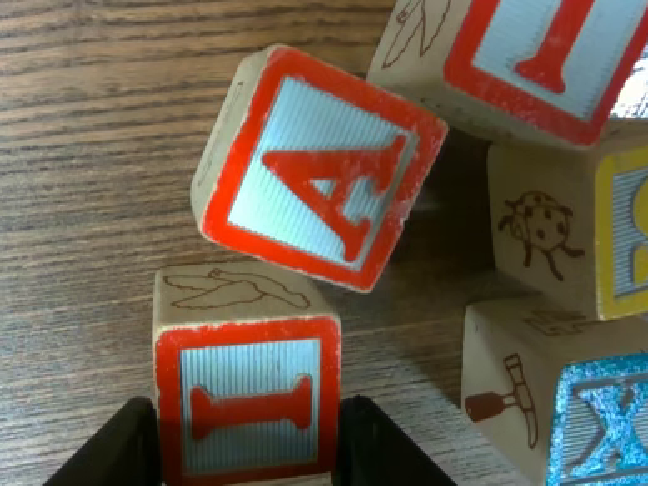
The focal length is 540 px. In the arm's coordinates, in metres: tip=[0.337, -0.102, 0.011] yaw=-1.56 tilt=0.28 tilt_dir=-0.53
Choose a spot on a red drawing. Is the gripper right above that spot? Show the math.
Red drawing: pixel (225, 413)
Going straight down, the gripper lands at: (249, 425)
Gap right in the image ≈ -0.004 m
Gap up in the image ≈ 0.005 m
Image right, in the arm's axes = (cos(yaw), sin(yaw)) = (cos(-1.56), sin(-1.56)) = (0.011, -1.000)
Image up, in the arm's axes = (-sin(yaw), cos(yaw)) = (1.000, 0.011)
Move = gap right · image right + gap up · image up = -0.004 · (0.011, -1.000) + 0.005 · (1.000, 0.011) = (0.005, 0.004) m
Target = tip + move = (0.337, -0.102) + (0.005, 0.004) = (0.342, -0.098) m
Distance to move = √(0.005² + 0.004²) = 0.006 m
Lined up (within 0.02 m)? 0.006 < 0.02, so yes
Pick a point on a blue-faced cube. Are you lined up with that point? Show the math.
Blue-faced cube: pixel (577, 388)
Going straight down, the gripper lands at: (249, 425)
Gap right in the image ≈ 0.059 m
Gap up in the image ≈ 0.006 m
Image right, in the arm's axes = (cos(yaw), sin(yaw)) = (cos(-1.56), sin(-1.56)) = (0.011, -1.000)
Image up, in the arm's axes = (-sin(yaw), cos(yaw)) = (1.000, 0.011)
Move = gap right · image right + gap up · image up = 0.059 · (0.011, -1.000) + 0.006 · (1.000, 0.011) = (0.007, -0.059) m
Target = tip + move = (0.337, -0.102) + (0.007, -0.059) = (0.344, -0.161) m
Distance to move = √(0.007² + (-0.059)²) = 0.059 m
Lined up (within 0.02 m)? 0.059 ≥ 0.02, so no
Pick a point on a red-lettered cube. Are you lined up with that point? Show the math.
Red-lettered cube: pixel (528, 9)
Going straight down, the gripper lands at: (249, 425)
Gap right in the image ≈ 0.040 m
Gap up in the image ≈ 0.069 m
Image right, in the arm's axes = (cos(yaw), sin(yaw)) = (cos(-1.56), sin(-1.56)) = (0.011, -1.000)
Image up, in the arm's axes = (-sin(yaw), cos(yaw)) = (1.000, 0.011)
Move = gap right · image right + gap up · image up = 0.040 · (0.011, -1.000) + 0.069 · (1.000, 0.011) = (0.069, -0.039) m
Target = tip + move = (0.337, -0.102) + (0.069, -0.039) = (0.406, -0.141) m
Distance to move = √(0.069² + (-0.039)²) = 0.079 m
Lined up (within 0.02 m)? 0.079 ≥ 0.02, so no
